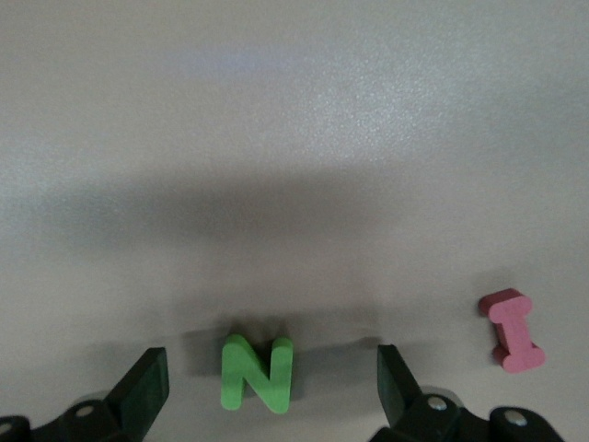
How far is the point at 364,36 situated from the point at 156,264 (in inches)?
4.72

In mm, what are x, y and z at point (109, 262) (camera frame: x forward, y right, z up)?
(146, -77, -17)

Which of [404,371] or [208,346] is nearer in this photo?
[404,371]

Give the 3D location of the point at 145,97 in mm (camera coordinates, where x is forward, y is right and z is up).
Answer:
(135, -57, 48)

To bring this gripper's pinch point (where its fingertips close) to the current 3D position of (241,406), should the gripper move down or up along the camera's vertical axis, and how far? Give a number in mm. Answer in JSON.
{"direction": "down", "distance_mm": 22}

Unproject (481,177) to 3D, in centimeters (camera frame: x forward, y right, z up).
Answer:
(13.8, 7.2, 1.8)

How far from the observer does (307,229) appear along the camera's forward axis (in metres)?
0.142

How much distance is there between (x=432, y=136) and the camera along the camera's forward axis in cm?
13.5

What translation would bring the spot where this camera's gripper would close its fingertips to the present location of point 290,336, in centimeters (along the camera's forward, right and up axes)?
(-1.3, 0.8, 1.1)

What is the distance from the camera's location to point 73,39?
0.131 metres

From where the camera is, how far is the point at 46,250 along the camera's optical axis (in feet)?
0.478

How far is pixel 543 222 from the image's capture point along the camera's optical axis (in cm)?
14.0

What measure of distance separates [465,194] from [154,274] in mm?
129

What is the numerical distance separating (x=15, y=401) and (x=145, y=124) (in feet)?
0.451

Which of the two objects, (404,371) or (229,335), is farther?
(229,335)

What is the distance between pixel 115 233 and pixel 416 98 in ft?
0.425

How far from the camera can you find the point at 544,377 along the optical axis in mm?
152

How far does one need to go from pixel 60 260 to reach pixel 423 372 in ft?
0.526

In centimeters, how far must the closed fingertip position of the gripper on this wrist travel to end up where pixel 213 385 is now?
2.9

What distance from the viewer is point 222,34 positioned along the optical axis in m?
0.130

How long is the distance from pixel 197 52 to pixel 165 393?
0.446ft

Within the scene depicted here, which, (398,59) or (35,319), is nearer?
(398,59)

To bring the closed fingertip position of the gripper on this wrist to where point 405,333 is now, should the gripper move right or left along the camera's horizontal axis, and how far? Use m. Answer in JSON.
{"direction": "right", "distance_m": 0.057}

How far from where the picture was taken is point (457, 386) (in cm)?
15.3

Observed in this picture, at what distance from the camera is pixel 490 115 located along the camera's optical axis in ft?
0.438
